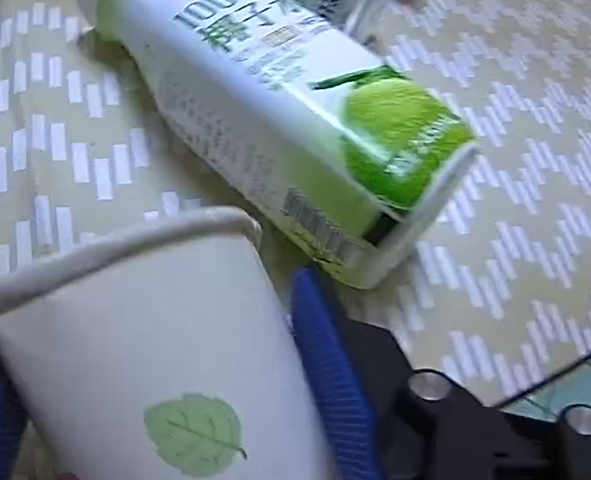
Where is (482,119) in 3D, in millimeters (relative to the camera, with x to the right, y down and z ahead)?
(86, -51, 238)

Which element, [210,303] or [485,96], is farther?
[485,96]

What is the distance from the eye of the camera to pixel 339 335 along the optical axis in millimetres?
97

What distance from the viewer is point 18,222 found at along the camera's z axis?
155 millimetres

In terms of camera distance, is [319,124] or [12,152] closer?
[319,124]

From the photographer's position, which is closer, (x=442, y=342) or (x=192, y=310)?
(x=192, y=310)

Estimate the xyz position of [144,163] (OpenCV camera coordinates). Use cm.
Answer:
(-5.0, -2.5, 17.9)

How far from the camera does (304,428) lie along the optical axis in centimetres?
9.4

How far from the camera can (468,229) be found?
206 mm

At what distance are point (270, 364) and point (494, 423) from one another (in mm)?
39

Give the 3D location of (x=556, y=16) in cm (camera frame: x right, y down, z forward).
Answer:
(18.0, -13.4, 31.7)

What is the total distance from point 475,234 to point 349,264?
7.9cm

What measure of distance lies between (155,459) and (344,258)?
0.081 m

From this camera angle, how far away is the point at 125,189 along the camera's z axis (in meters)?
0.172

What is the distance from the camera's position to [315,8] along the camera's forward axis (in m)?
0.204

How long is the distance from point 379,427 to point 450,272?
0.406 feet

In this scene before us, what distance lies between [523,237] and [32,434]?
0.611 feet

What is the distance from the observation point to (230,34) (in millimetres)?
150

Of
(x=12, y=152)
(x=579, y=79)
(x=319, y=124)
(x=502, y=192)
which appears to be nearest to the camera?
(x=319, y=124)

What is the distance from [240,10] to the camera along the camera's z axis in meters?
0.156

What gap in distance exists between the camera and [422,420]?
0.079 meters

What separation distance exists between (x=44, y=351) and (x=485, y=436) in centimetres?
6.9

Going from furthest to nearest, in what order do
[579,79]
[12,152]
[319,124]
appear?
[579,79] > [12,152] > [319,124]
